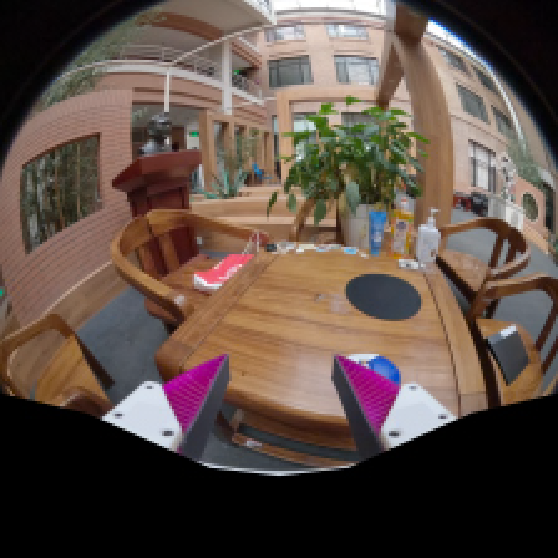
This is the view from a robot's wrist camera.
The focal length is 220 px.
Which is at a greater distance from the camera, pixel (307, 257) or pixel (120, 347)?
pixel (120, 347)
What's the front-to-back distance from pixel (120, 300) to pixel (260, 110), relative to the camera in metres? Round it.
4.53
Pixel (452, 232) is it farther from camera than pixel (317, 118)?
yes
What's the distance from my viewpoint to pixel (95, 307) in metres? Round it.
1.39
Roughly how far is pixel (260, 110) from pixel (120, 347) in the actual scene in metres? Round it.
8.25
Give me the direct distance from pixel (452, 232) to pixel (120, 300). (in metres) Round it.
2.73
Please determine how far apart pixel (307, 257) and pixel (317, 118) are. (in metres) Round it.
0.77
